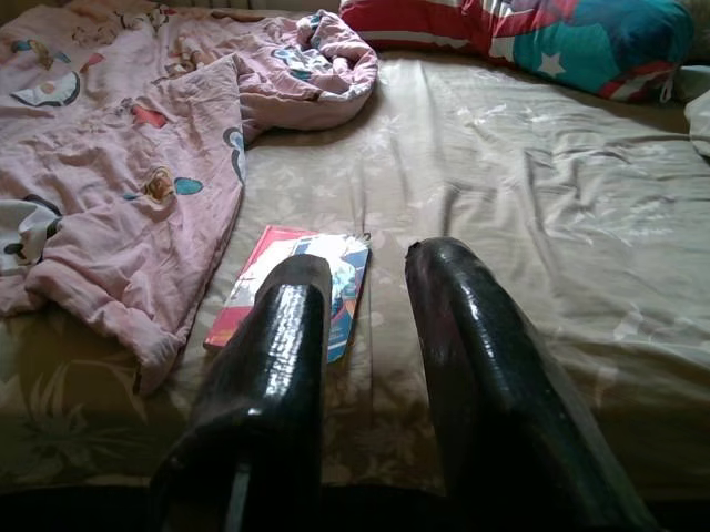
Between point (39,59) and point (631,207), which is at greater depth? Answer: point (39,59)
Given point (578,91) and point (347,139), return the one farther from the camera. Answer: point (578,91)
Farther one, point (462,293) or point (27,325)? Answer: point (27,325)
